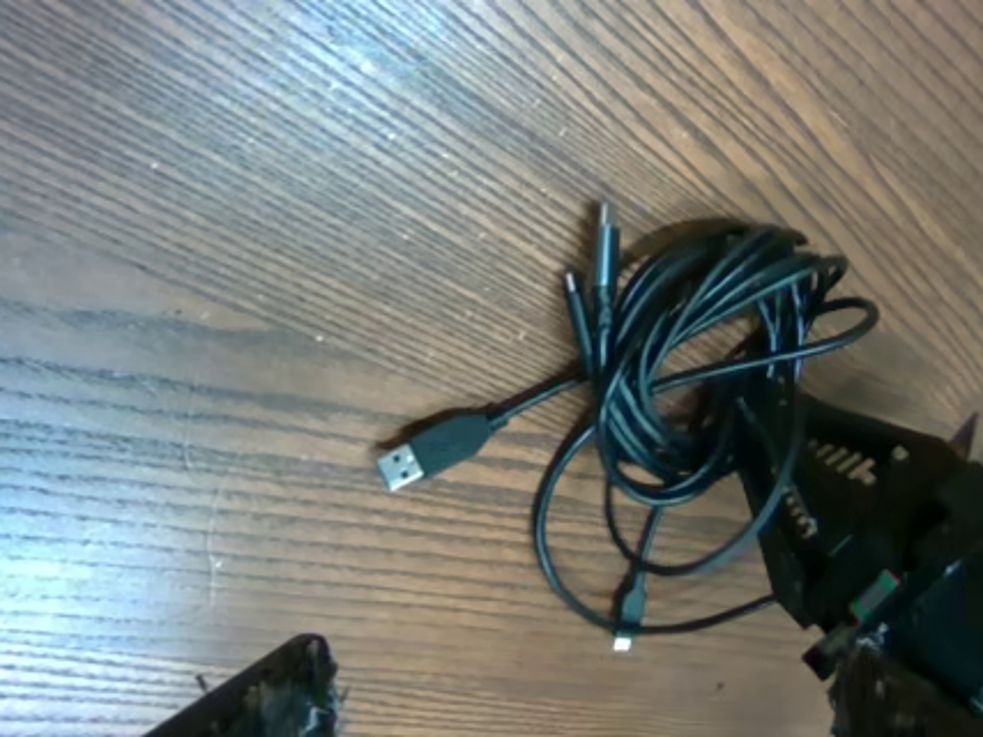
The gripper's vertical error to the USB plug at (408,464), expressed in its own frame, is 58 mm down.
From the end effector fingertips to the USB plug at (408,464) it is 179 mm.
